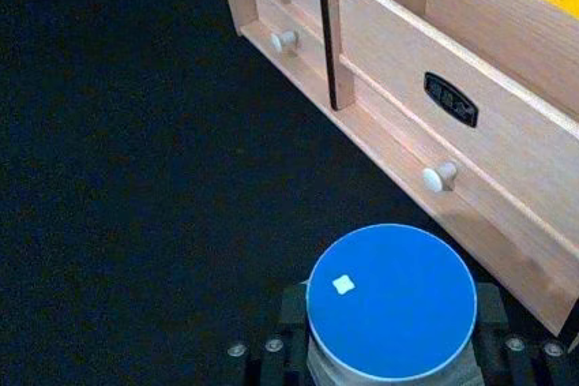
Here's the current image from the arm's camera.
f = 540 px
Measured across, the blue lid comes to 4.6 centimeters.
